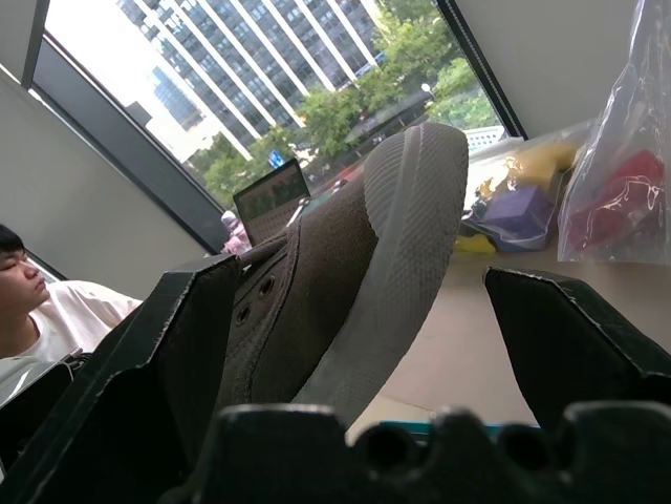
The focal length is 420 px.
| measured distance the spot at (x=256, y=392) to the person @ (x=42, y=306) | 1024 mm |
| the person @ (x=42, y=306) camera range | 925 mm |
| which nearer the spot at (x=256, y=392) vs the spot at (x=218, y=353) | The spot at (x=218, y=353) |
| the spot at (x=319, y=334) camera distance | 115 mm |
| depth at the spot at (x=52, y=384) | 174 mm |
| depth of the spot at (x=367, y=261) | 115 mm |
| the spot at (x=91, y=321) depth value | 974 mm |
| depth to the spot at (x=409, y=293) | 106 mm |
